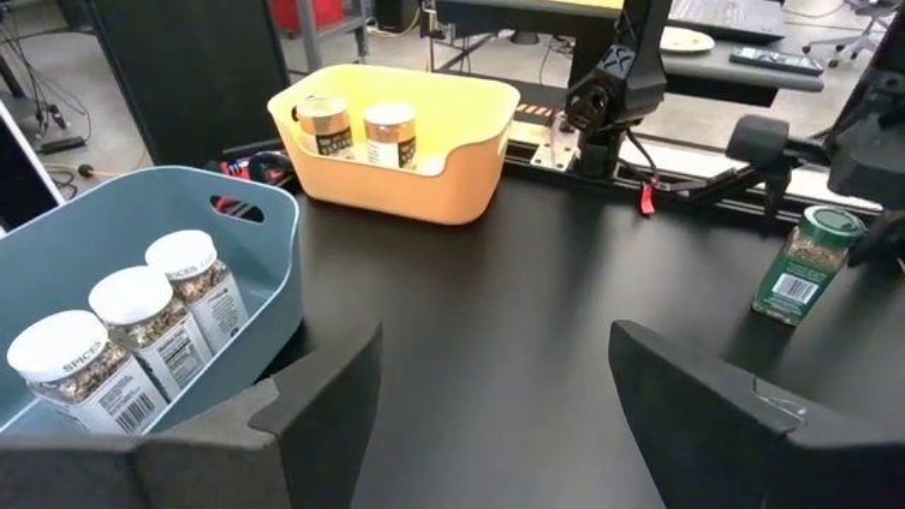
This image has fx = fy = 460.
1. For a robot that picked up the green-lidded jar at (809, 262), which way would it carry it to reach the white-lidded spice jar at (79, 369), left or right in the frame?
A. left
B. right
A. left
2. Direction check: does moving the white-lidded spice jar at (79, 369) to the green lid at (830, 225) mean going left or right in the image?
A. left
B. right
B. right
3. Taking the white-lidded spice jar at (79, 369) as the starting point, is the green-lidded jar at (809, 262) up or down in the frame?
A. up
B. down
A. up
